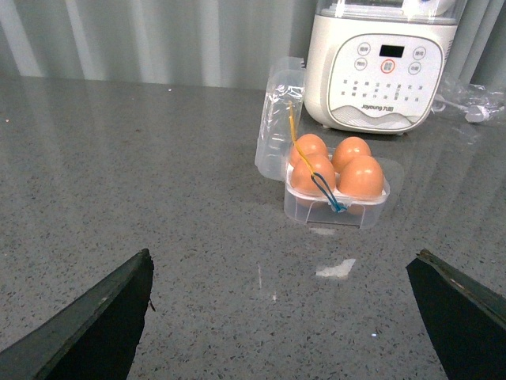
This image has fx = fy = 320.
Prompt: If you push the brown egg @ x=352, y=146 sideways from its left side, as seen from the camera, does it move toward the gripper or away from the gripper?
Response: away from the gripper

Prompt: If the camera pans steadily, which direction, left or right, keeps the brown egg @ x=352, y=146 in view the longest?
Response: right

